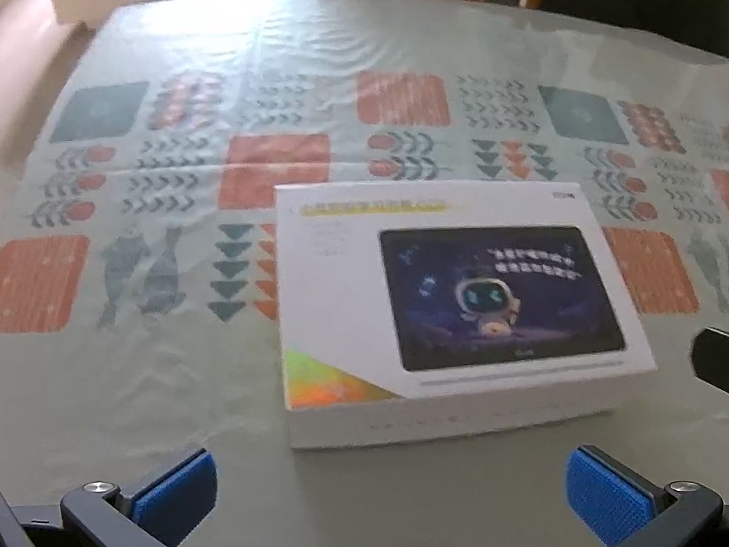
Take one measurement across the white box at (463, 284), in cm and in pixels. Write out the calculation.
Real size ≈ 19.0 cm
Edges: (457, 181), (472, 433)
Size in pixels = √((472 − 457)² + (433 − 181)²) = 252 px
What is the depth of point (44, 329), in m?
0.381
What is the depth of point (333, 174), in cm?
50.0
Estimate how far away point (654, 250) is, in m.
0.508
